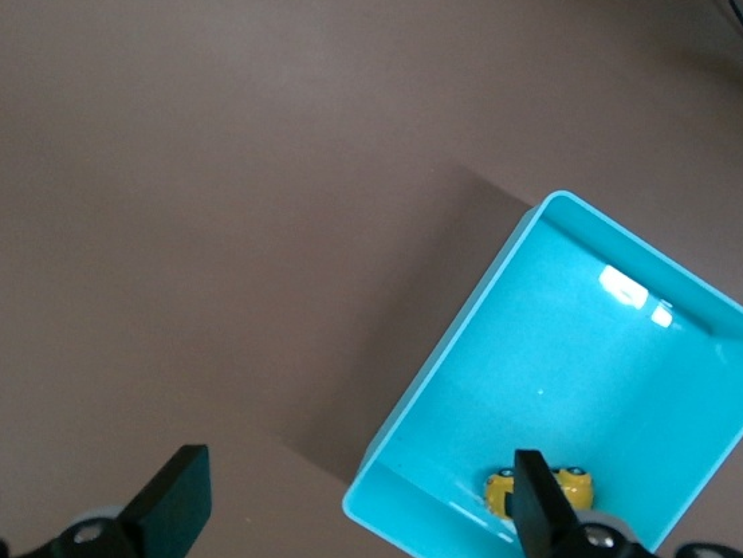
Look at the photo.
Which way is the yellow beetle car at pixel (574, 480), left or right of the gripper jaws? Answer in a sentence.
To grasp the yellow beetle car at pixel (574, 480), the jaws have to slide right.
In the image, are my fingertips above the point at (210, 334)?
No.
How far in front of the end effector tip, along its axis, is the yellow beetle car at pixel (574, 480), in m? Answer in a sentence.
In the pointing direction, the distance still to close between the jaws and the yellow beetle car at pixel (574, 480) is 0.316 m.
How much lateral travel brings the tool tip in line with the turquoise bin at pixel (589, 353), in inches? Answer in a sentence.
The side-to-side move that centers the gripper on the turquoise bin at pixel (589, 353) is 8.0 in right.
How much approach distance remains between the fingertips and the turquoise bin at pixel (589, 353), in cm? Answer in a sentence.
Looking down the gripper's axis, the fingertips are behind the turquoise bin at pixel (589, 353) by 34.4 cm.
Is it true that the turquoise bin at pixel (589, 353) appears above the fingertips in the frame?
Yes.
